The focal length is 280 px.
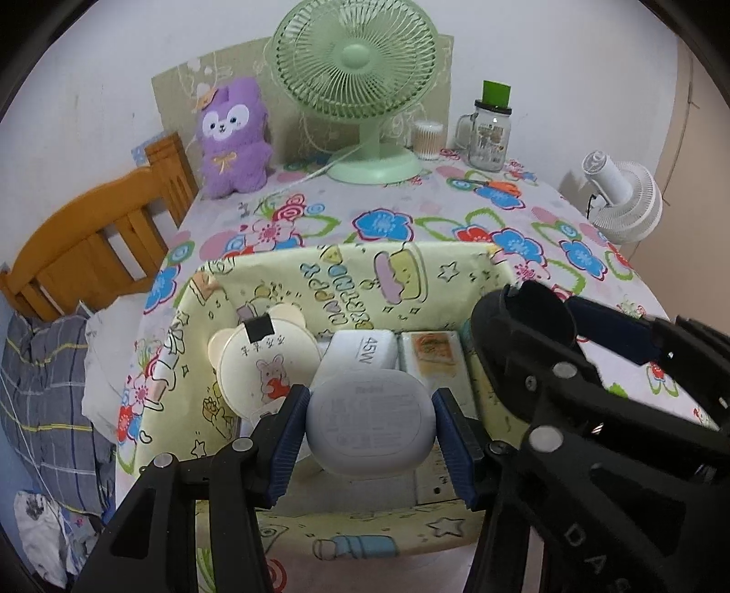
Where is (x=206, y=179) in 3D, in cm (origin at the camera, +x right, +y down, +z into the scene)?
(-28.7, -24.9, 39.6)

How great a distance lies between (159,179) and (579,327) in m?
0.65

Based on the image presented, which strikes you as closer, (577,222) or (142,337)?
(142,337)

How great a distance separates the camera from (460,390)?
6.89 inches

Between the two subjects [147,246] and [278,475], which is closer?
[278,475]

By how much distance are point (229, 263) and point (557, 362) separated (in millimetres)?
174

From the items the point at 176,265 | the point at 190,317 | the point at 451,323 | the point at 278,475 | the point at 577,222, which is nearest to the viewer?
the point at 278,475

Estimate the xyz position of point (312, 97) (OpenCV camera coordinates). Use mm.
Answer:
(-72, -288, 277)

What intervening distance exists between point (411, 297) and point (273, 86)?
49.7cm

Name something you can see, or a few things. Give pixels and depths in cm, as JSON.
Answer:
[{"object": "cream bear-shaped disc", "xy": [263, 365], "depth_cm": 16.8}, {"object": "yellow cartoon-print fabric basket", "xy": [365, 282], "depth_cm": 17.5}, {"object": "small flat card", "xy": [431, 353], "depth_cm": 19.2}, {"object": "grey oval Redmi case", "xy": [369, 422], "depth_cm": 9.9}]

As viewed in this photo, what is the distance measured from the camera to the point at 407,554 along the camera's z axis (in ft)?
0.22

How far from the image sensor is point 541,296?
0.373 feet

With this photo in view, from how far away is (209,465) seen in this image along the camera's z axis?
0.222ft

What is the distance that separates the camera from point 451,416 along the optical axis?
9.1 centimetres

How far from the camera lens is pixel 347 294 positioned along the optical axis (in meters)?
0.18

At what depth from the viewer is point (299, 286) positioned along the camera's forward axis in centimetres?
17.2

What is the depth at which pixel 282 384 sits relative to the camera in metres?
0.18

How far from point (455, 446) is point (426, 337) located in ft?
0.41
